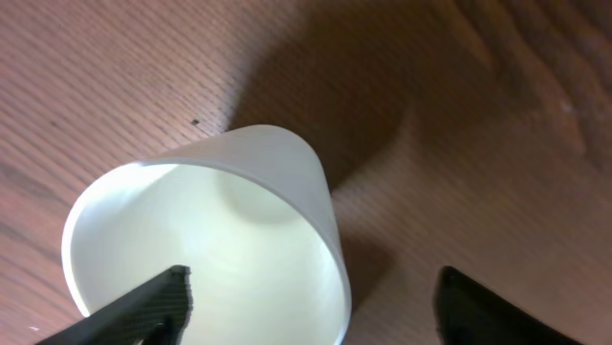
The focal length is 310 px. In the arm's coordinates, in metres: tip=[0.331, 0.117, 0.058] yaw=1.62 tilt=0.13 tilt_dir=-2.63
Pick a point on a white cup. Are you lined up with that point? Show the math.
White cup: at (215, 207)
Going straight down, the gripper lands at: (314, 195)
Gap right in the picture ≈ -0.046 m
Gap up in the picture ≈ -0.002 m
Picture right, in the arm's axes = (cos(yaw), sin(yaw)) = (cos(1.62), sin(1.62)) = (-0.049, 0.999)
Picture up, in the arm's axes = (-sin(yaw), cos(yaw)) = (-0.999, -0.049)
Move = gap right * picture right + gap up * picture up = -0.046 * (-0.049, 0.999) + (-0.002) * (-0.999, -0.049) = (0.004, -0.046) m
Target = tip + move = (0.331, 0.117) + (0.004, -0.046) = (0.335, 0.071) m
Length of the move = sqrt(0.004^2 + (-0.046)^2) = 0.046 m
Lined up (within 0.02 m)? 0.046 >= 0.02, so no
